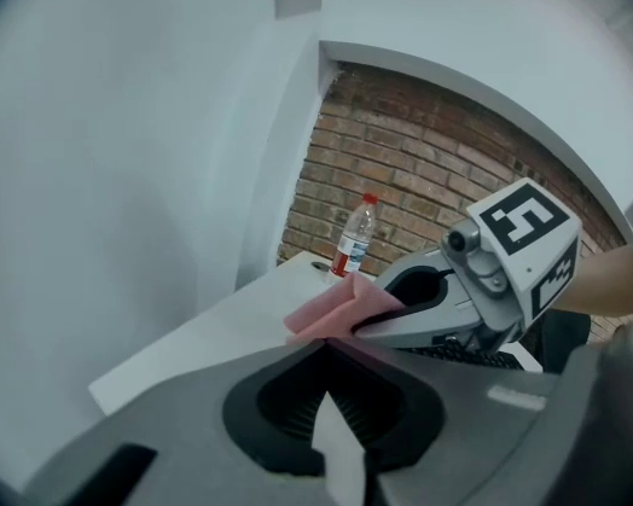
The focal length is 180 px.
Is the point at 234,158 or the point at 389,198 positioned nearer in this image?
the point at 234,158

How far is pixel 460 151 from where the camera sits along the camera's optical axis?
453 mm

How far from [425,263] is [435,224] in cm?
47.3

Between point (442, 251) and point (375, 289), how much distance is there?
0.268 feet

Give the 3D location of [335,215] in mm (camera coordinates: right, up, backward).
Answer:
(62, 126, -596)

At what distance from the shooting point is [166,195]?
30.1 centimetres

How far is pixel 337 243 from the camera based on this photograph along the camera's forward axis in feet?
2.007

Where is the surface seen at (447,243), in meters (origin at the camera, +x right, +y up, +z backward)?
(0.117, 0.009, -0.141)

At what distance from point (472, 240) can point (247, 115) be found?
530mm

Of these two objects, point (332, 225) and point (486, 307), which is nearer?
point (486, 307)

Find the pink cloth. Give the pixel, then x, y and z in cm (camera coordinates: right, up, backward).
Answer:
(340, 307), at (1.8, -4.2, -13.6)

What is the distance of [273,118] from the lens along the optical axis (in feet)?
1.282

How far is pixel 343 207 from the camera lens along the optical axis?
0.584 m

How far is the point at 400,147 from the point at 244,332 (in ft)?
2.098

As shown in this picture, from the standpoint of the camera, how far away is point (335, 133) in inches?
21.40

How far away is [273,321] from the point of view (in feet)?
0.839

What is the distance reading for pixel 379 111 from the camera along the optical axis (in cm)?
49.3

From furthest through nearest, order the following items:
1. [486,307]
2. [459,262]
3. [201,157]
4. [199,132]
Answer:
[201,157], [199,132], [459,262], [486,307]
